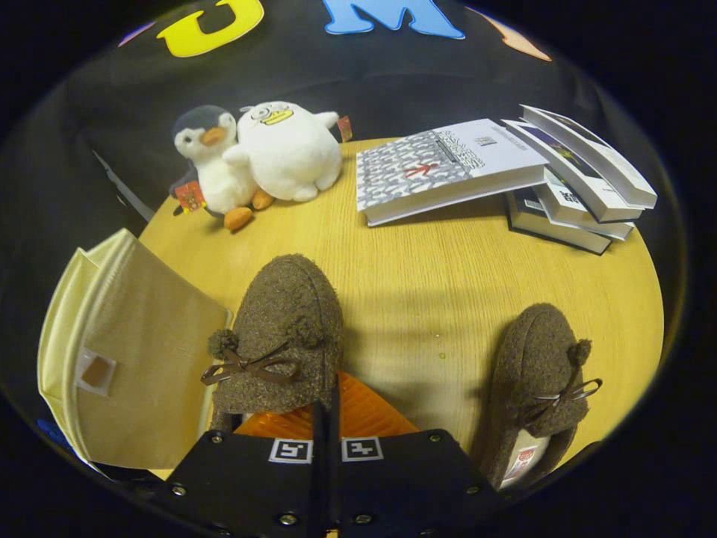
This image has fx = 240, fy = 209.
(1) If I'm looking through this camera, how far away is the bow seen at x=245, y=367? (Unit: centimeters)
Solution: 10.5
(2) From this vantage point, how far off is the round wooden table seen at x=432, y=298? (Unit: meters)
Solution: 0.251
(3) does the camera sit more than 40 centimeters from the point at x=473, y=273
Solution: no
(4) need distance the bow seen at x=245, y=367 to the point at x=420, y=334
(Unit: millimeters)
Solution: 175
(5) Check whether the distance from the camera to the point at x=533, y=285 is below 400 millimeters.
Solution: yes
